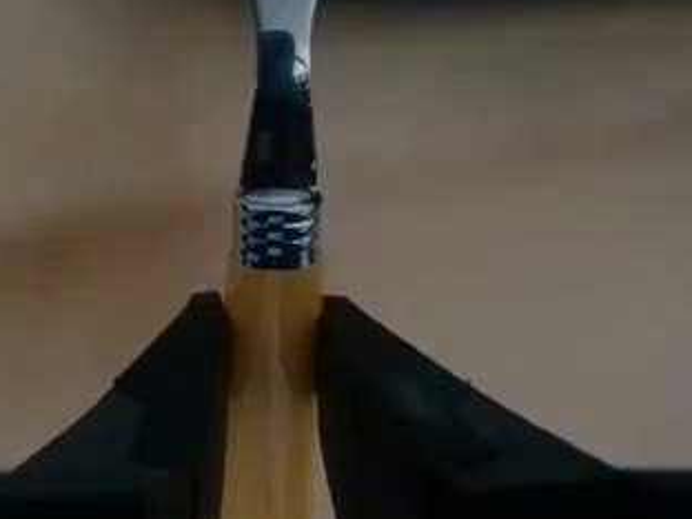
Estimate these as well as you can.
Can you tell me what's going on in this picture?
Two black gripper fingers are holding the wooden handle of a tool with a shiny metal neck above a blurry, light brown surface.
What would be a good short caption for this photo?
Gripper holding a wooden-handled metal tool
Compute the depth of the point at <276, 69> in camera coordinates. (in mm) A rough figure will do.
about 96 mm
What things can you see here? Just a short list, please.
black gripper fingers, wooden-handled metal tool, light brown surface
